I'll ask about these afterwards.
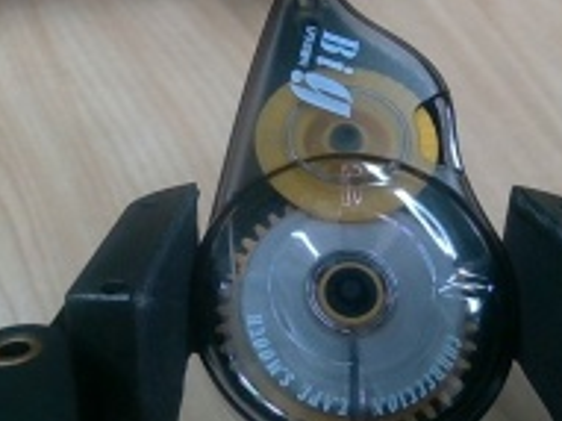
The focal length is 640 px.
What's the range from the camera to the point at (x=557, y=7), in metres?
Roughly 0.284 metres
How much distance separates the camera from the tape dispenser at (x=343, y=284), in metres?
Roughly 0.083 metres
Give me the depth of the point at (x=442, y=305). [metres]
Roughly 0.082 metres
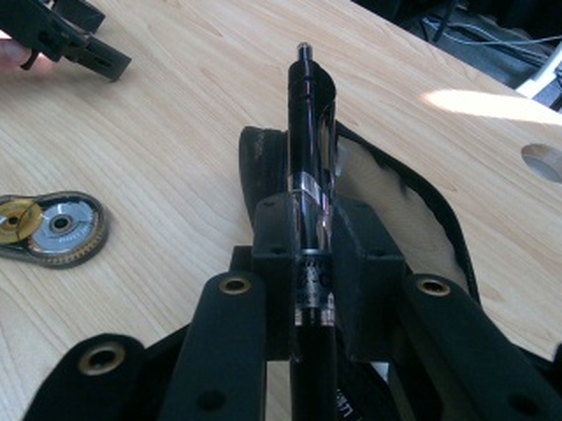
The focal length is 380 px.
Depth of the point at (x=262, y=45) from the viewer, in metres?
Roughly 0.394 metres
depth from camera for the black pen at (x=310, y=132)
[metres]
Roughly 0.140 metres
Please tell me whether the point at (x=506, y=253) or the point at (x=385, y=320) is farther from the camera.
The point at (x=506, y=253)
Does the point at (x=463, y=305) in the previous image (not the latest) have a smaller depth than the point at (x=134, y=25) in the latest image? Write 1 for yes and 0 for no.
1
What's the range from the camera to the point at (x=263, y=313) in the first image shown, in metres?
Roughly 0.084 metres
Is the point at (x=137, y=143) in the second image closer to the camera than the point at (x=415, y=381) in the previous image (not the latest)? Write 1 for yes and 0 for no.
0
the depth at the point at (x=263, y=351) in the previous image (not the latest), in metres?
Roughly 0.083 metres
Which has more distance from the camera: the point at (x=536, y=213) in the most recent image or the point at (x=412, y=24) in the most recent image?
The point at (x=412, y=24) in the most recent image
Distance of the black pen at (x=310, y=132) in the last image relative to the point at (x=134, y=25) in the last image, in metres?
Roughly 0.338 metres
